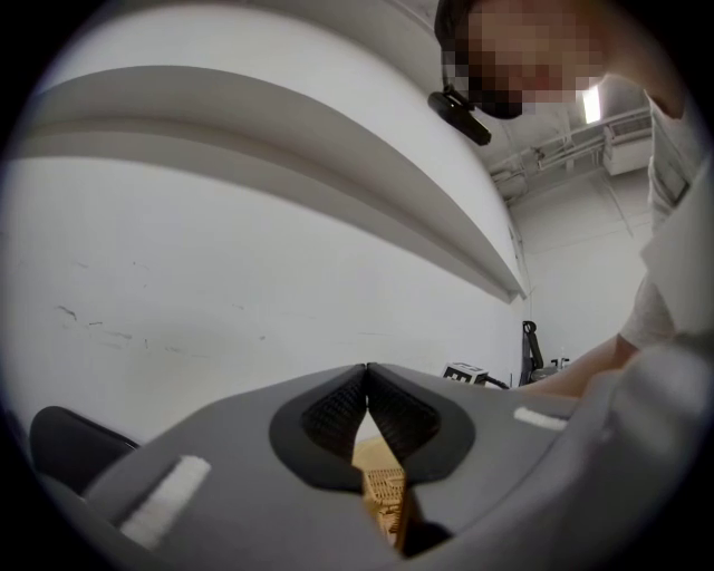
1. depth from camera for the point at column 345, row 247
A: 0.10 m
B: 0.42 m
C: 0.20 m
B
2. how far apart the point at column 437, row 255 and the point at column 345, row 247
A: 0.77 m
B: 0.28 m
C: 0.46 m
C
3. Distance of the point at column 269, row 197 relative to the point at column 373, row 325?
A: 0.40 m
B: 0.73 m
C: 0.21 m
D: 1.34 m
A
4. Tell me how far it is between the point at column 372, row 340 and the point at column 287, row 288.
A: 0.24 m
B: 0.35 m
A
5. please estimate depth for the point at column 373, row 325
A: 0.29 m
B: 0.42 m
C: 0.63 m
B
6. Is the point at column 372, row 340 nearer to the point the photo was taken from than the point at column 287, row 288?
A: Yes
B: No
B
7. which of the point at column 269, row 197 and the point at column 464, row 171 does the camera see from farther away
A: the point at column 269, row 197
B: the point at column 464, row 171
B
